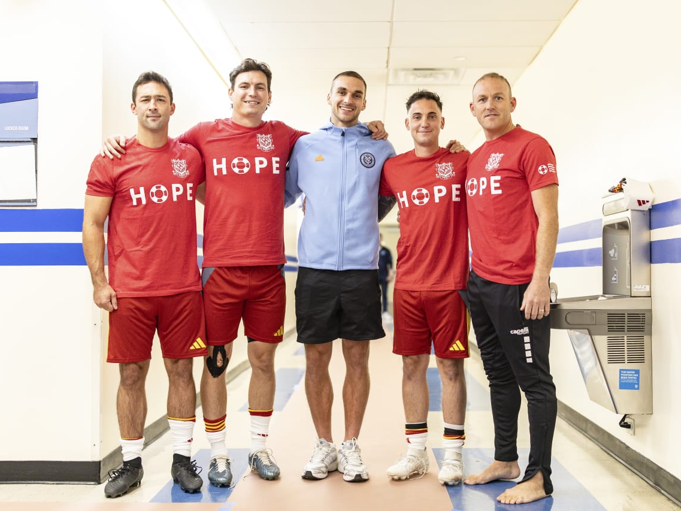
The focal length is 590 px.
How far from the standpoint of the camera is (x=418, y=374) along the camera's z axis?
111 inches

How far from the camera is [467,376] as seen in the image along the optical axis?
5.65 m

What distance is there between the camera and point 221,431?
9.20ft

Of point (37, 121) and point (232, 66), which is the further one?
point (232, 66)

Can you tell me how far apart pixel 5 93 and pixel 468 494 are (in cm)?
285

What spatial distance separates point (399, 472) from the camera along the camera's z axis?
8.97ft

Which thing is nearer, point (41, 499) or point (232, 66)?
point (41, 499)

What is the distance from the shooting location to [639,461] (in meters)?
2.86

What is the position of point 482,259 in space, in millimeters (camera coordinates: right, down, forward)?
(622, 16, 2595)

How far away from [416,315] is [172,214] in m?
1.19

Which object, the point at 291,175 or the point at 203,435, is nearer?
the point at 291,175

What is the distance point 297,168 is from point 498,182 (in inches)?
38.4

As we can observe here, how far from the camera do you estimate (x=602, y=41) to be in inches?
132

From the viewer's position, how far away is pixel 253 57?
507 centimetres

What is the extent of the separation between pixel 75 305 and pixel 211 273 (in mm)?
713

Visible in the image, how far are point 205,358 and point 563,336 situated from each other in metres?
2.47

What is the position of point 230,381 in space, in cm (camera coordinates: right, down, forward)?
(-103, 119, 561)

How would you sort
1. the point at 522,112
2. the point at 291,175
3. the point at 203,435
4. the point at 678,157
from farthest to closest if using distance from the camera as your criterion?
the point at 522,112
the point at 203,435
the point at 291,175
the point at 678,157

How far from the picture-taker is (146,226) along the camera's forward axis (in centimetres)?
262

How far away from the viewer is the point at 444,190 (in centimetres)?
273

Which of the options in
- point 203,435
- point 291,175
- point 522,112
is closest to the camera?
point 291,175

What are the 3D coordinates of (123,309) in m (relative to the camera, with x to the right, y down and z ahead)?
(-0.95, 0.23, 2.61)

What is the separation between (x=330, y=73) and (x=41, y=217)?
10.6 ft
